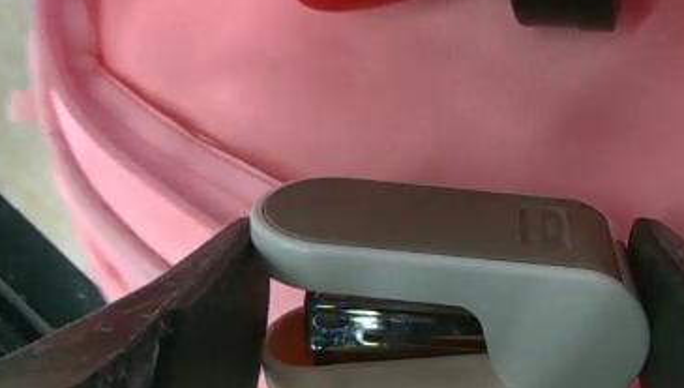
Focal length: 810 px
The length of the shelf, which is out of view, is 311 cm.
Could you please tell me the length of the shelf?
The shelf is 311 cm long.
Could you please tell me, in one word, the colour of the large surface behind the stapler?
Pink
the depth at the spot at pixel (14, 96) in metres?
0.397
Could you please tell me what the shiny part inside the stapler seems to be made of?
Shiny metal
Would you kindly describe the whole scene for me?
A stapler with a grey top is positioned between two dark gripper fingers. Behind it is a pink surface with raised, curved edges, and parts of a red object and a black object are visible at the top of the photo.
